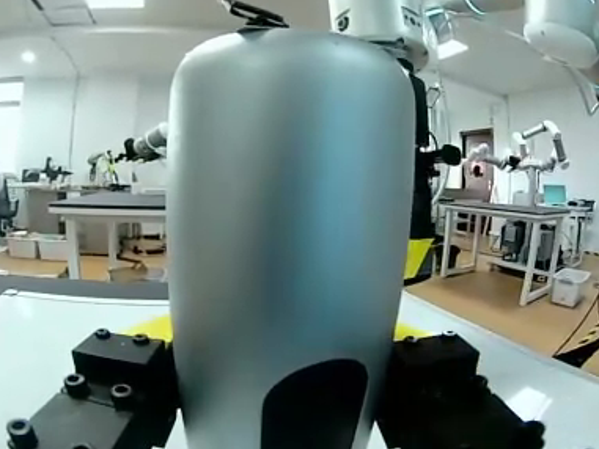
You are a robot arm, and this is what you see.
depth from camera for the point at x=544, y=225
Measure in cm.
About 281.9 centimetres.
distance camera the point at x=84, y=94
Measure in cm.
About 393.6 centimetres.
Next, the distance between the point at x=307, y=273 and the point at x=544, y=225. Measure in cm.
About 378.7 centimetres.
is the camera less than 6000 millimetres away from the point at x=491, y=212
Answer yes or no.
Yes.
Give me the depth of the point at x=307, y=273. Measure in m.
About 0.063 metres.
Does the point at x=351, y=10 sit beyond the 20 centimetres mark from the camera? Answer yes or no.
Yes.
